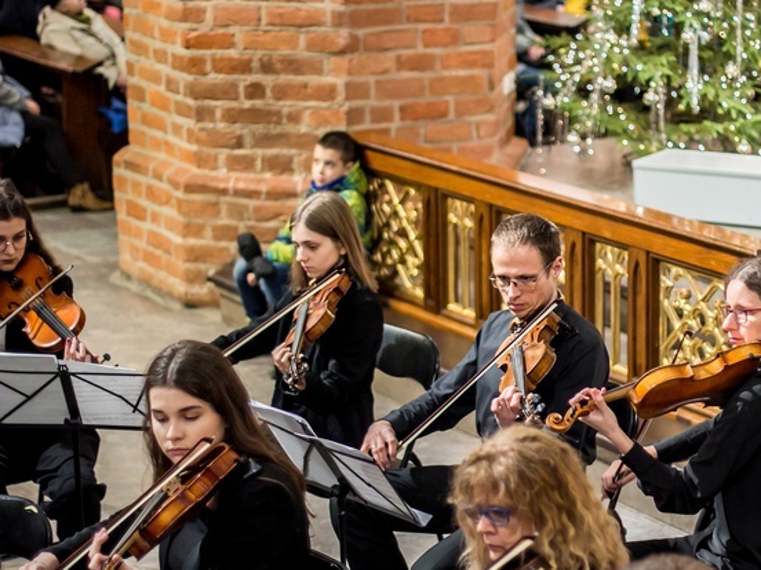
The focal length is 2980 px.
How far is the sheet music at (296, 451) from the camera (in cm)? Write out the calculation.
Opposite edges: (262, 403), (328, 496)
Real size ~ 28.9 cm
Size in pixels = sqrt((328 - 262)**2 + (496 - 403)**2) = 114 px
Distance = focal length * real size / size in pixels = 2980 * 28.9 / 114 = 755.5 cm
